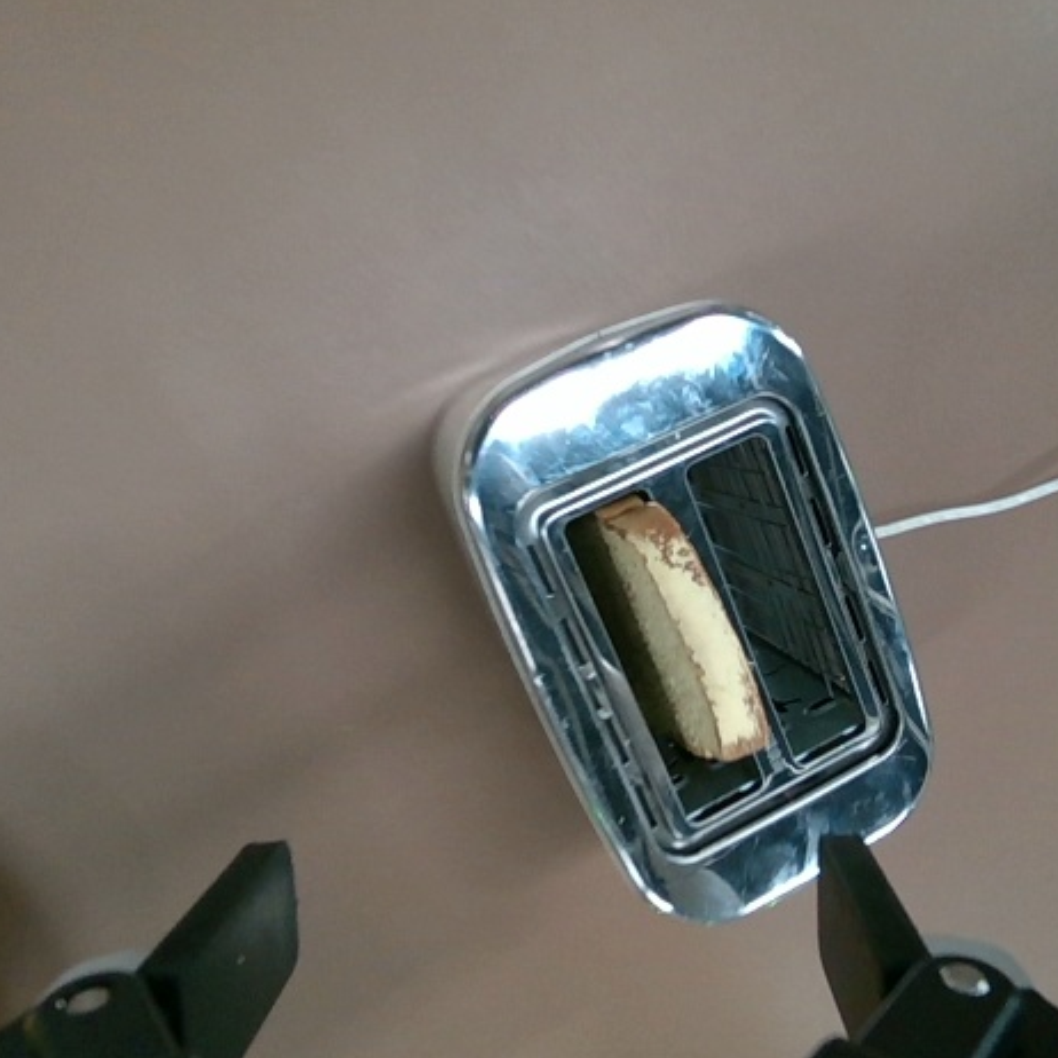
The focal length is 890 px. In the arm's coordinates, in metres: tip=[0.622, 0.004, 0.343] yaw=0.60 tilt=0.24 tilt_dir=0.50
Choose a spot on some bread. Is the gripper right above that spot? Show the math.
Bread: pixel (674, 626)
Spot straight below the gripper: (446, 555)
Error right in the image ≈ 0.068 m
Error up in the image ≈ 0.003 m
Image right, in the arm's axes = (cos(yaw), sin(yaw)) = (cos(0.60), sin(0.60)) = (0.825, 0.565)
Image up, in the arm's axes = (-sin(yaw), cos(yaw)) = (-0.565, 0.825)
Move = error right × image right + error up × image up = 0.068 × (0.825, 0.565) + 0.003 × (-0.565, 0.825) = (0.054, 0.041) m
Target = tip + move = (0.622, 0.004) + (0.054, 0.041) = (0.676, 0.045) m
Distance to move = √(0.054² + 0.041²) = 0.068 m
Lined up (within 0.02 m)? 0.068 ≥ 0.02, so no
